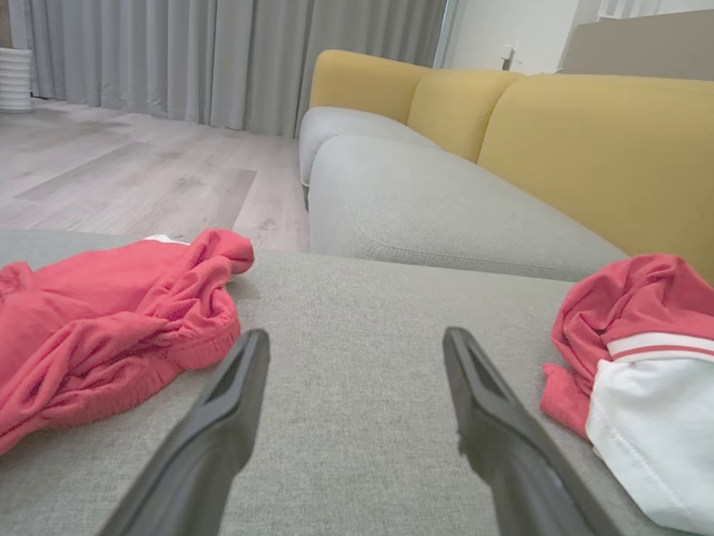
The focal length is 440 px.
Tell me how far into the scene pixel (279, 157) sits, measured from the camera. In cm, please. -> 277.7 cm or so.
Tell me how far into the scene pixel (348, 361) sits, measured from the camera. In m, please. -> Somewhere near 0.278 m.
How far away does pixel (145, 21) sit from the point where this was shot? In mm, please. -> About 3194 mm.
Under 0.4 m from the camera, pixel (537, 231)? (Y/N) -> N
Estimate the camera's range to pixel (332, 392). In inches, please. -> Around 9.8 in.
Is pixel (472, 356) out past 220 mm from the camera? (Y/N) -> N
